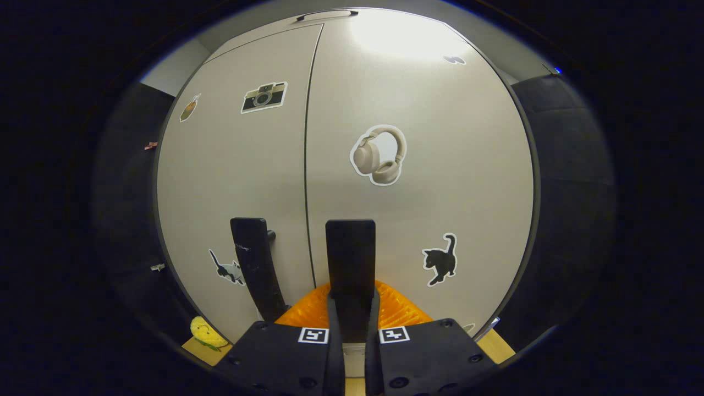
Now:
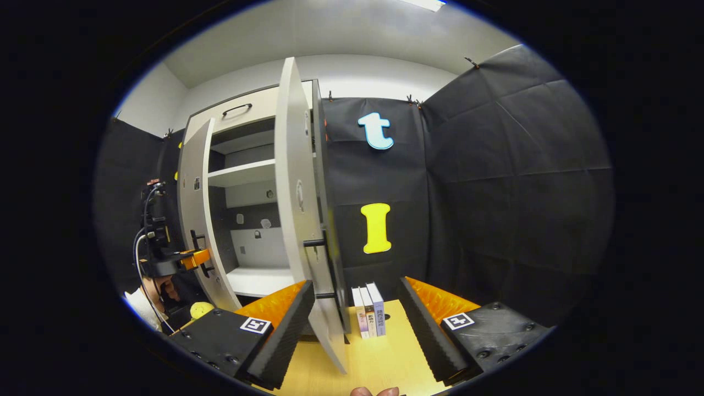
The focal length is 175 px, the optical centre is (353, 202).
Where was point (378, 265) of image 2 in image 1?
hidden
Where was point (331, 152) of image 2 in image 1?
hidden
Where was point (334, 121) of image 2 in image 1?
hidden
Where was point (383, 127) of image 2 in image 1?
hidden
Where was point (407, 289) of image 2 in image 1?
on the gripper
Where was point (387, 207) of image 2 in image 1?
hidden
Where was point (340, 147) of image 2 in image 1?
hidden
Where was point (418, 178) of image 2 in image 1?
hidden
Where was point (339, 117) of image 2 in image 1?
hidden
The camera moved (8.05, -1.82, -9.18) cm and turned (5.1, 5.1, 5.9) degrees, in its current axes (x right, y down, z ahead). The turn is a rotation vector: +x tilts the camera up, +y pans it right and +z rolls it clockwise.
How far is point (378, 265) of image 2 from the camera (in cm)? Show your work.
In image 1: hidden, so can't triangulate
Estimated depth ≈ 80.2 cm
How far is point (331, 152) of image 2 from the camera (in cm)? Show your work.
In image 1: hidden, so can't triangulate
Estimated depth ≈ 76.1 cm
